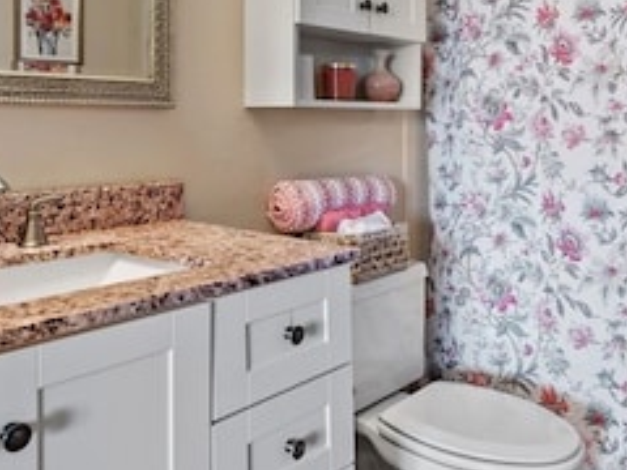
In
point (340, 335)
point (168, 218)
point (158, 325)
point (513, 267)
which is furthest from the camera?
point (513, 267)

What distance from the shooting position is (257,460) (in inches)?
48.0

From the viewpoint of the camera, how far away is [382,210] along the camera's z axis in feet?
6.62

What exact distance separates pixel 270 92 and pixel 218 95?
0.45 feet

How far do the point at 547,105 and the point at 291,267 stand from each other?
103 cm

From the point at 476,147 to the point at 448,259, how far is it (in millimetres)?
388

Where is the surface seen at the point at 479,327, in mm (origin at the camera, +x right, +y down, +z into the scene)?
(530, 270, 2100)

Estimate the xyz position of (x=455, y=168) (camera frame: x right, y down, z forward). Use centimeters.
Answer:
(47, -23, 209)

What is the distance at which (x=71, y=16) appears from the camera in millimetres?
1429

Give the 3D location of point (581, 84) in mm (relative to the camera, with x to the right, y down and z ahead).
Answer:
(752, -425, 1733)

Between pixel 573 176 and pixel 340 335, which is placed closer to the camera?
pixel 340 335

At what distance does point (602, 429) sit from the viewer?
73.9 inches

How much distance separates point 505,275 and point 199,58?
111 cm

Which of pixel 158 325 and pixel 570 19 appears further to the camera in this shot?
pixel 570 19

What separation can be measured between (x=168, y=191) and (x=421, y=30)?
927 mm

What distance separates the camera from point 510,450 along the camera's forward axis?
5.12ft

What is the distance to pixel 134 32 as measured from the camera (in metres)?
1.52

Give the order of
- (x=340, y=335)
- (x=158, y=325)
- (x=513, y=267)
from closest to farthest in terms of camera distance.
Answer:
(x=158, y=325), (x=340, y=335), (x=513, y=267)

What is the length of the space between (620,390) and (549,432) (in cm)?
29

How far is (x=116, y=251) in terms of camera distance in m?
1.35

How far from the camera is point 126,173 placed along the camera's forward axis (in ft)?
5.17

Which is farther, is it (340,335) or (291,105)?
(291,105)

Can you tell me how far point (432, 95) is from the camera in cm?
213
